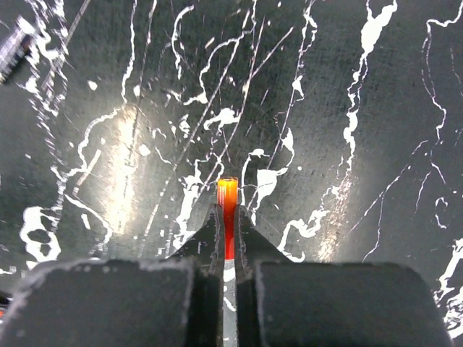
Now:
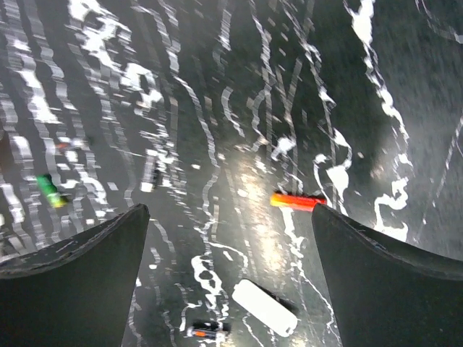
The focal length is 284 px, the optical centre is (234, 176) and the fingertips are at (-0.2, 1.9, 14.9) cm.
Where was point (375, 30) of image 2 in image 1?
[379, 43]
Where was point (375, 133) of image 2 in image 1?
[324, 153]
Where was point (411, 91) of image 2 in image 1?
[375, 127]
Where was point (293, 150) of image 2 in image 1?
[232, 126]
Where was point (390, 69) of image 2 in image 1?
[371, 93]
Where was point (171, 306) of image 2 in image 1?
out of view
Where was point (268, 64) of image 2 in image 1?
[254, 6]
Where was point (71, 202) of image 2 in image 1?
out of view
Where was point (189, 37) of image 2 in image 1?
out of view
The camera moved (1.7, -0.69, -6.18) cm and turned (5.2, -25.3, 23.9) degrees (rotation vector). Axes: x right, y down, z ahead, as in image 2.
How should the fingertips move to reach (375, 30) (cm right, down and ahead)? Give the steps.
Same point in image 1: (379, 43)
Lens distortion: small
With the camera's turn undone = (379, 43) rotated by (-5.2, 25.3, -23.9) degrees = (480, -57)
Disparity in x = 480 - 375 = 105 px
Pixels from centre = 480 - 234 = 246 px
Depth = (focal length * move right - pixels from centre * move ahead) / disparity = (284 * 1.7 - 246 * (-6.18)) / 105 = (482.8 - (-1520.28)) / 105 = 2003.08 / 105 = 19.1 cm
Right of the camera = (x - centre x) * depth / focal length = (375 - 234) * 19.1 / 284 = 9.5 cm
Down from the camera = (y - centre y) * depth / focal length = (30 - 176) * 19.1 / 284 = -9.8 cm
Offset = (right, down, depth) - fingertips = (9.5, -9.8, 19.1) - (-0.2, 1.9, 14.9) = (9.7, -11.7, 4.2) cm
If I closed now, would that point be between the fingertips? no
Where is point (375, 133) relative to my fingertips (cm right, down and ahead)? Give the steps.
Same point in image 1: (324, 153)
Lens distortion: small
With the camera's turn undone = (324, 153) rotated by (-5.2, 25.3, -23.9) degrees = (472, 101)
Disparity in x = 472 - 375 = 97 px
Pixels from centre = 472 - 234 = 238 px
Depth = (focal length * move right - pixels from centre * move ahead) / disparity = (284 * 1.7 - 238 * (-6.18)) / 97 = (482.8 - (-1470.84)) / 97 = 1953.64 / 97 = 20.1 cm
Right of the camera = (x - centre x) * depth / focal length = (375 - 234) * 20.1 / 284 = 10.0 cm
Down from the camera = (y - centre y) * depth / focal length = (133 - 176) * 20.1 / 284 = -3.0 cm
Offset = (right, down, depth) - fingertips = (10.0, -3.0, 20.1) - (-0.2, 1.9, 14.9) = (10.2, -4.9, 5.2) cm
If I closed now, would that point be between the fingertips? no
